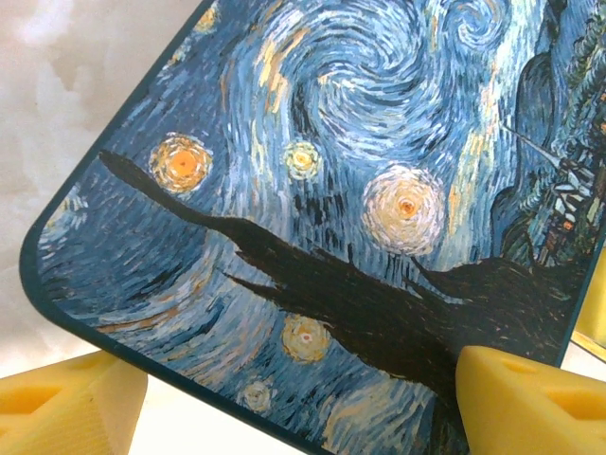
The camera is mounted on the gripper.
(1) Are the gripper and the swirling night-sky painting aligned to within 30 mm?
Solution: No.
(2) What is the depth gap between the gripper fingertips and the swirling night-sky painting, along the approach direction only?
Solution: 11 mm.
